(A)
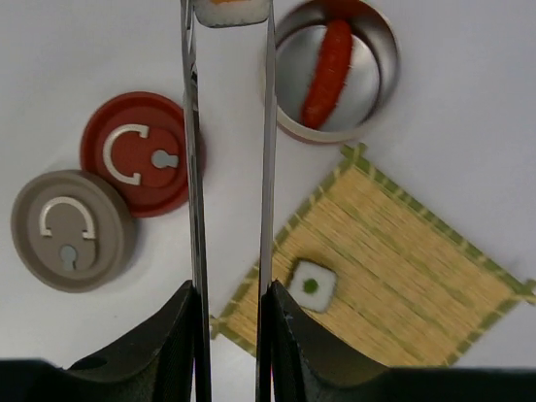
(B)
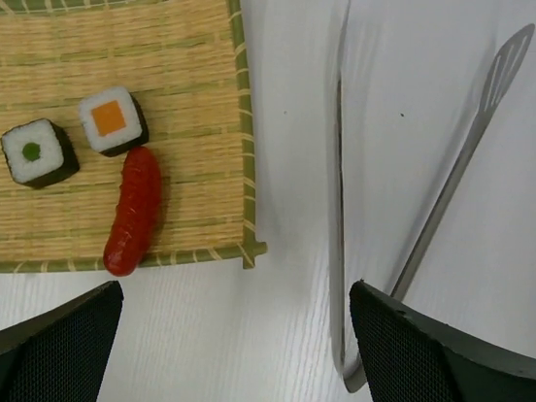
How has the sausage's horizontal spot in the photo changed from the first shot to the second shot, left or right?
Left.
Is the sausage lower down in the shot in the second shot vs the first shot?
Yes.
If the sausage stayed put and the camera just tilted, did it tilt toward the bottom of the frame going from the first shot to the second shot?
No.
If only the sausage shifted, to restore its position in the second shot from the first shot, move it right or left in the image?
Left.
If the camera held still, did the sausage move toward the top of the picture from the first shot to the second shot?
No.
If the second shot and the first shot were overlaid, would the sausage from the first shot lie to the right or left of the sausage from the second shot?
Right.
